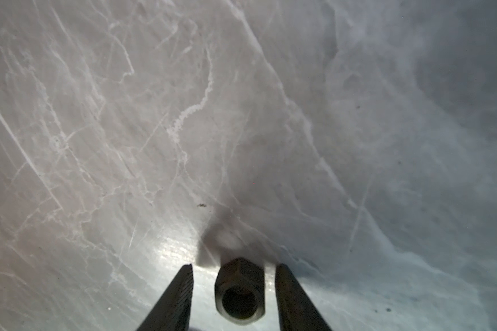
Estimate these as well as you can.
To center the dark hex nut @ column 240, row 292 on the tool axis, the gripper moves 0.4 centimeters right and 0.5 centimeters down.
